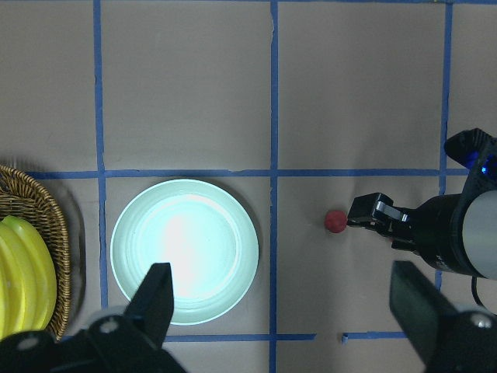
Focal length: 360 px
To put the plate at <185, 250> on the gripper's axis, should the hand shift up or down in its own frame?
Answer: It's down in the gripper's frame.
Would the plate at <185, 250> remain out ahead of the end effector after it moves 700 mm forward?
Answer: No
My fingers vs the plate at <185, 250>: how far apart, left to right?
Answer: From here, 11.5 cm to the left.
